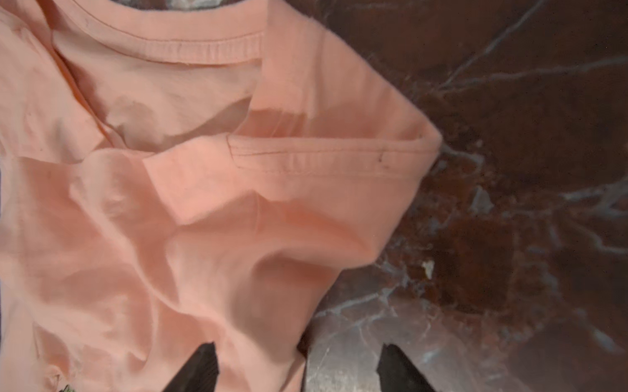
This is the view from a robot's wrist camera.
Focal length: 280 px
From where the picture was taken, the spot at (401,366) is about 0.08 metres away.
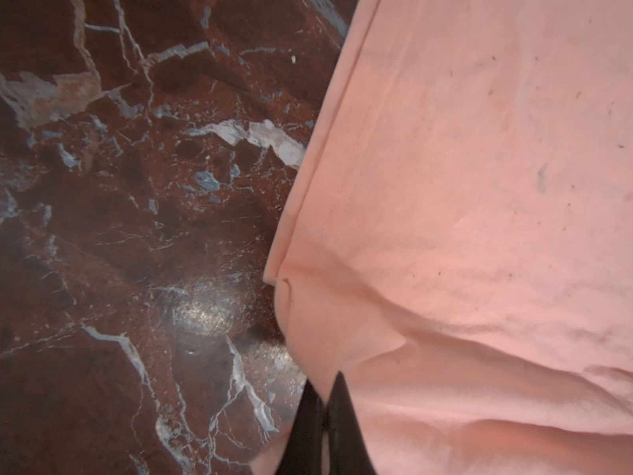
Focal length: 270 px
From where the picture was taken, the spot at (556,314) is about 0.15 metres away.
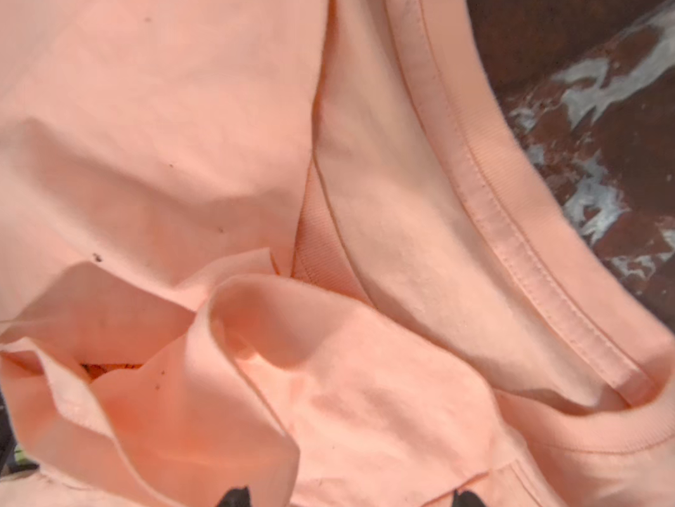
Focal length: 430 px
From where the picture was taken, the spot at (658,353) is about 0.14 metres away.
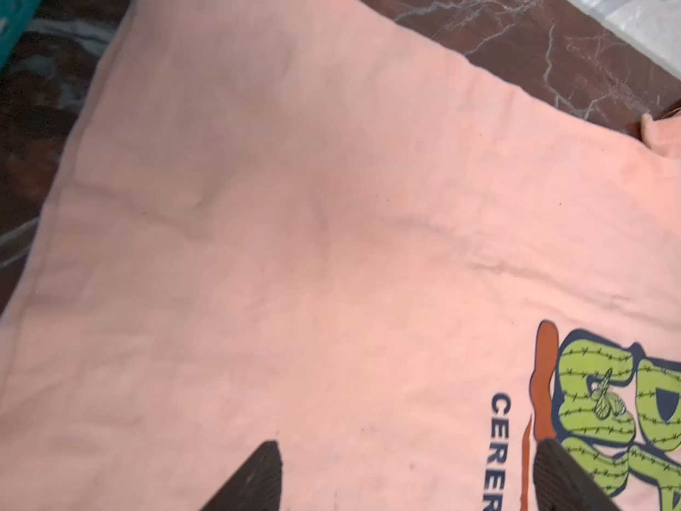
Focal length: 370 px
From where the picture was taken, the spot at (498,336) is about 0.22 metres away.
